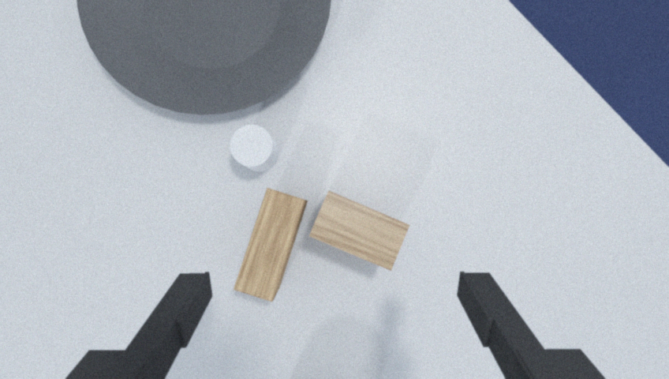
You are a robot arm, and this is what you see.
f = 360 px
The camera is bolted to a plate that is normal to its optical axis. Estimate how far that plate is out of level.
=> 3 deg
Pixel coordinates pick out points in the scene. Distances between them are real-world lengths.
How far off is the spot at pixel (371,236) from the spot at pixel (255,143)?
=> 10.3 centimeters
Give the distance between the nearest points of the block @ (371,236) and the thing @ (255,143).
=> 4.8 centimeters
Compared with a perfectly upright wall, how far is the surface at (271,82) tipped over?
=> 68 deg
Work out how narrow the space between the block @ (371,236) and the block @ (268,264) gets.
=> 1.0 centimeters
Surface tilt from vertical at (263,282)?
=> 90 deg
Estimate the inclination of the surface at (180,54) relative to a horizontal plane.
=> 0 deg
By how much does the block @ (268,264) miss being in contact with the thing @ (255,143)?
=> 1.7 centimeters
